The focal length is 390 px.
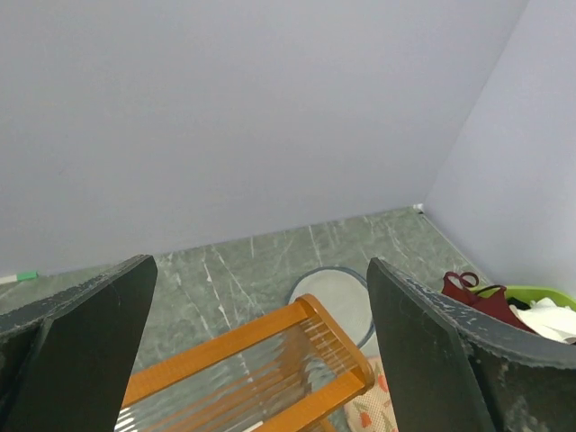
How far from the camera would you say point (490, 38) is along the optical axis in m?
0.817

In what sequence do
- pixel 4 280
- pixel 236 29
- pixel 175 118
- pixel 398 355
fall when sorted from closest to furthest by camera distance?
pixel 398 355 → pixel 236 29 → pixel 175 118 → pixel 4 280

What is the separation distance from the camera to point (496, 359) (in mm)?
63

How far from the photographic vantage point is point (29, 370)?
0.072 meters

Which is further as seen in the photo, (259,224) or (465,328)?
(259,224)

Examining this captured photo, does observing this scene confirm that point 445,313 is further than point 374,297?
No

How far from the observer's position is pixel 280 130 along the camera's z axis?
734 millimetres

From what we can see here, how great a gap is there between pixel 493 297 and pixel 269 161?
1.566ft

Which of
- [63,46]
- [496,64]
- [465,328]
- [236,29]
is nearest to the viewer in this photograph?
[465,328]

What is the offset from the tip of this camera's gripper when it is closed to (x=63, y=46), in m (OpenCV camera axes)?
(-0.284, -0.241, 0.349)

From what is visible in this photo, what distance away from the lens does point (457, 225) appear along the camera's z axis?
102.5cm

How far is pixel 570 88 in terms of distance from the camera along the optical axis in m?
0.750

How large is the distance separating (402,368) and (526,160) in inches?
35.17

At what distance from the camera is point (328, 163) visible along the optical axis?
0.846 metres

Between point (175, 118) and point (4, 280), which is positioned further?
point (4, 280)

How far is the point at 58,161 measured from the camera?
23.18 inches

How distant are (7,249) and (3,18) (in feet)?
1.236

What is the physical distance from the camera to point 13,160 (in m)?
0.560

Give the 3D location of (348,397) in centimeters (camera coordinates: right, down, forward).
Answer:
(5.2, 15.4, 33.0)

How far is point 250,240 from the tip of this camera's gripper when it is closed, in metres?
0.724

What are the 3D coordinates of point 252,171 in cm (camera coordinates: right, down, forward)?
(-7.0, -8.8, 76.7)

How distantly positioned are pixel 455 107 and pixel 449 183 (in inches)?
8.06

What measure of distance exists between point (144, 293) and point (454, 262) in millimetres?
927

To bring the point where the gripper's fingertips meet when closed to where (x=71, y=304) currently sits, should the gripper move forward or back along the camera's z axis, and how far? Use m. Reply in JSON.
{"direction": "back", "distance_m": 0.058}

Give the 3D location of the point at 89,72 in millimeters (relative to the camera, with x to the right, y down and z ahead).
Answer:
(-277, -201, 531)

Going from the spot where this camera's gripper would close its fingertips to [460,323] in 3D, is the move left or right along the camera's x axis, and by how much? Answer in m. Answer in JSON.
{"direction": "right", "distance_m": 0.048}

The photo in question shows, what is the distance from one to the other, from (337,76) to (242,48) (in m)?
0.195
